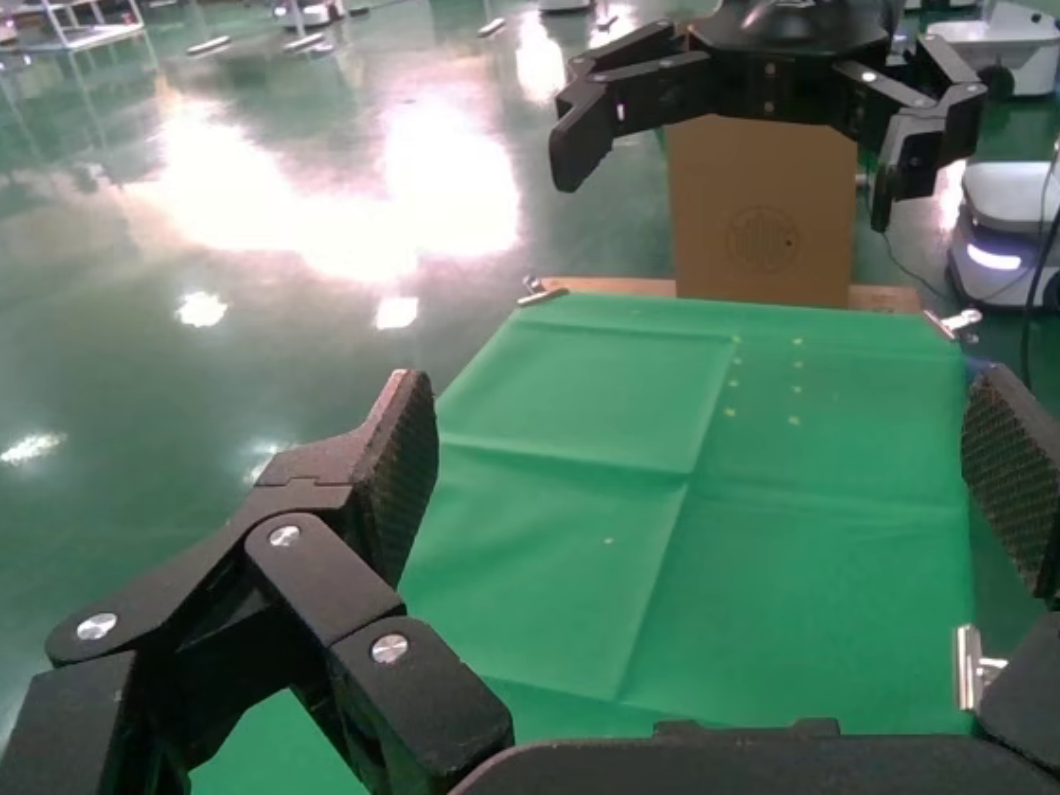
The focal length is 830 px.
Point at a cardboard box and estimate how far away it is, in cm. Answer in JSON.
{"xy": [763, 209], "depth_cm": 189.5}
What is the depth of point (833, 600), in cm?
70.5
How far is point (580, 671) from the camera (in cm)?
65.0
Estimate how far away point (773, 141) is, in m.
1.799
